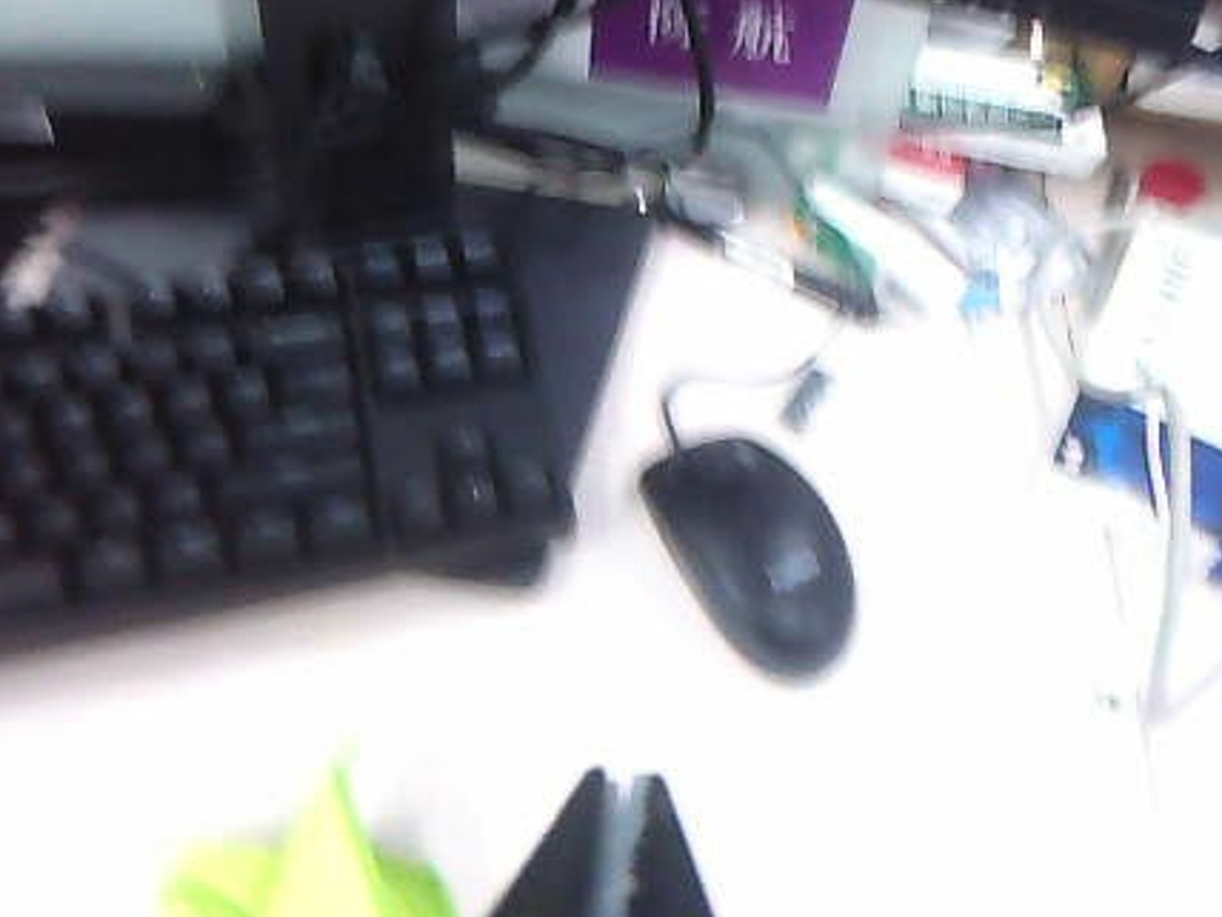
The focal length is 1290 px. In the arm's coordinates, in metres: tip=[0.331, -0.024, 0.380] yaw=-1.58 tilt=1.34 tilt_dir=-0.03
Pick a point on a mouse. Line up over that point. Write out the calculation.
Mouse: at (755, 552)
Spot straight below the gripper: below the image
Offset right in the image ≈ 0.047 m
Offset up in the image ≈ 0.241 m
Image right, in the arm's axes = (cos(yaw), sin(yaw)) = (cos(-1.58), sin(-1.58)) = (-0.009, -1.000)
Image up, in the arm's axes = (-sin(yaw), cos(yaw)) = (1.000, -0.009)
Move = offset right * image right + offset up * image up = 0.047 * (-0.009, -1.000) + 0.241 * (1.000, -0.009) = (0.241, -0.049) m
Goal = tip + move = (0.331, -0.024) + (0.241, -0.049) = (0.572, -0.073) m
Length of the move = sqrt(0.241^2 + (-0.049)^2) = 0.246 m
Lined up before the move (within 0.02 m)? 0.246 >= 0.02, so no
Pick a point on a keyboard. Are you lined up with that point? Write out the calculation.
Keyboard: at (155, 424)
Spot straight below the gripper: below the image
Offset right in the image ≈ -0.172 m
Offset up in the image ≈ 0.259 m
Image right, in the arm's axes = (cos(yaw), sin(yaw)) = (cos(-1.58), sin(-1.58)) = (-0.009, -1.000)
Image up, in the arm's axes = (-sin(yaw), cos(yaw)) = (1.000, -0.009)
Move = offset right * image right + offset up * image up = -0.172 * (-0.009, -1.000) + 0.259 * (1.000, -0.009) = (0.261, 0.170) m
Goal = tip + move = (0.331, -0.024) + (0.261, 0.170) = (0.592, 0.146) m
Length of the move = sqrt(0.261^2 + 0.170^2) = 0.311 m
Lined up (within 0.02 m)? 0.311 >= 0.02, so no
